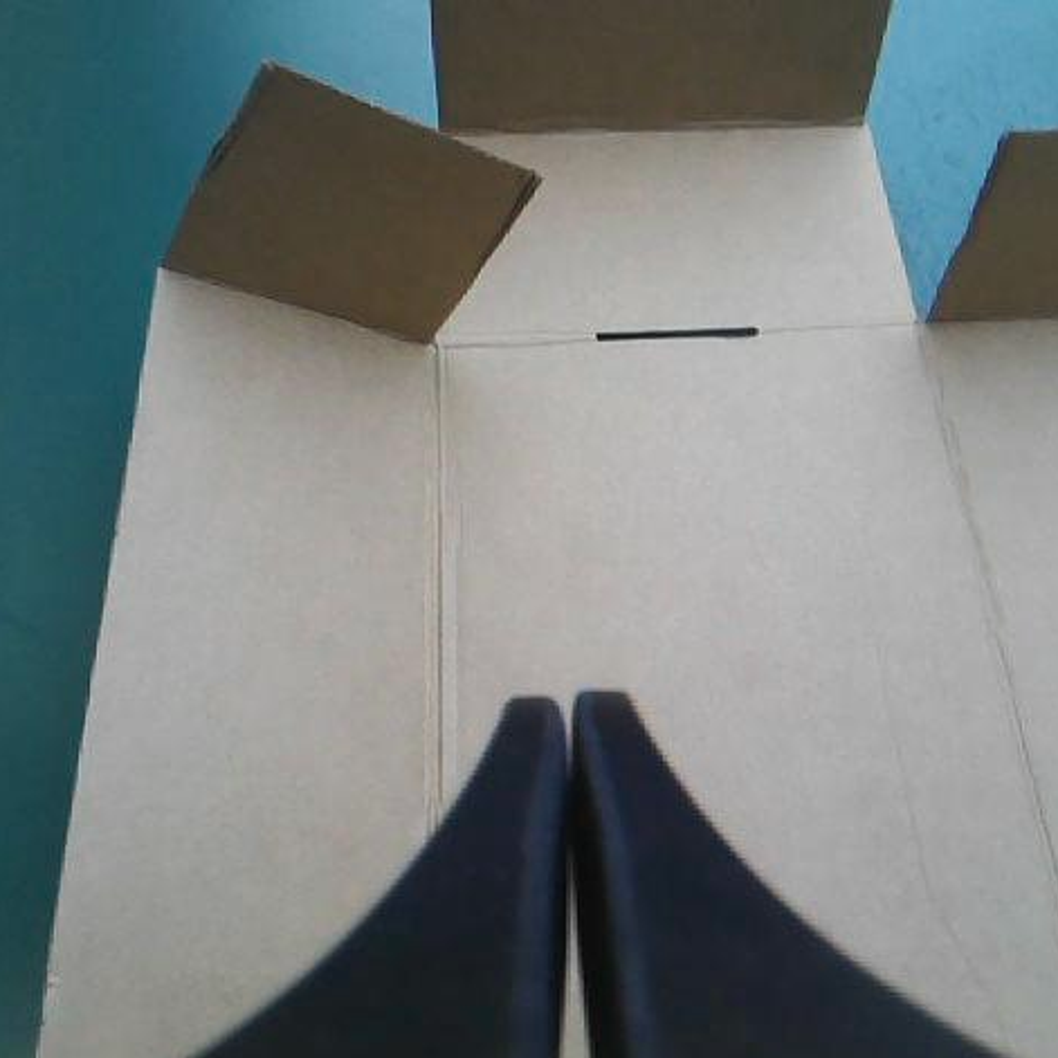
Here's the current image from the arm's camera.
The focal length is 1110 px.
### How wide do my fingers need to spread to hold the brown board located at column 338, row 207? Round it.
About 9 centimeters.

